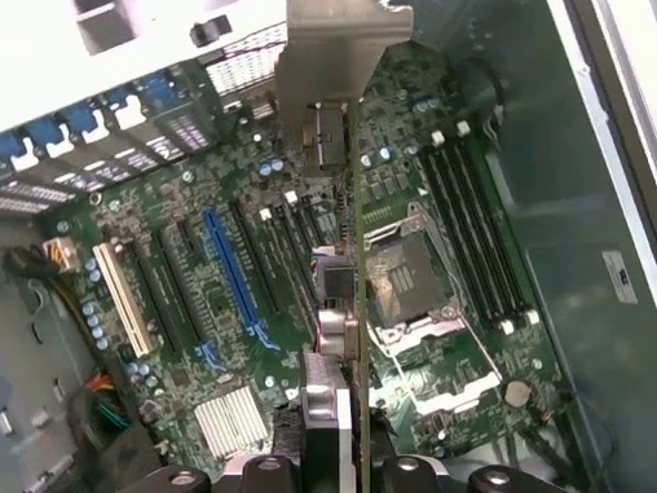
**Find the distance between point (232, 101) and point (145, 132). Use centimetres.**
Estimated: 8.0 cm.

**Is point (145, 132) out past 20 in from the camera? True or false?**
False

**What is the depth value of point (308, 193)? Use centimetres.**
Looks like 38.0 cm.

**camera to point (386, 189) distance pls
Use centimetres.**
38.3 cm from the camera.

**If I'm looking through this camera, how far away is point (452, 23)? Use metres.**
Roughly 0.301 m from the viewpoint.

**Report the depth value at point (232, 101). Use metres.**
The camera is 0.350 m from point (232, 101).

